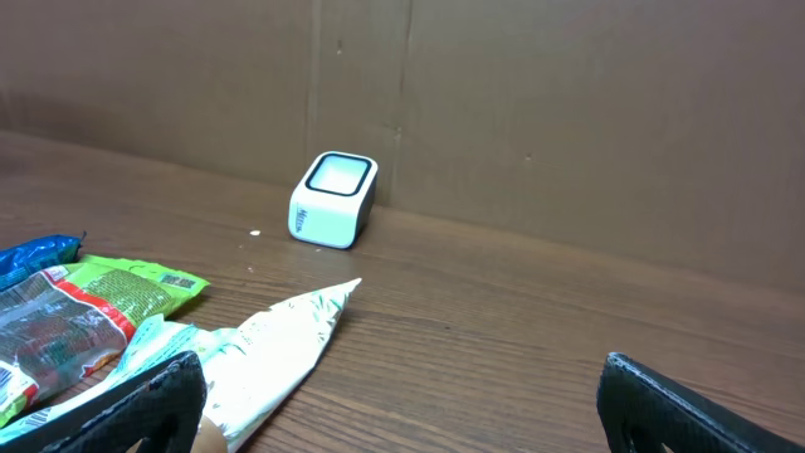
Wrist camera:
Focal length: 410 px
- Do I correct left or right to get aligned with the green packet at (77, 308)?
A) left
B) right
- A)
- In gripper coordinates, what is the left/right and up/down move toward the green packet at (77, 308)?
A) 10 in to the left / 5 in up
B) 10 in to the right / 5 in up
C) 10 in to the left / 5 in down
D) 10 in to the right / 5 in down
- C)
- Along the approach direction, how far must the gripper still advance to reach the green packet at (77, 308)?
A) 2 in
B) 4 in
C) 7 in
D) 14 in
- C)
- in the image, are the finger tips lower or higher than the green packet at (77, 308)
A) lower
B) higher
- A)
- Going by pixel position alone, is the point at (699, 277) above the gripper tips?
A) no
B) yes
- B)
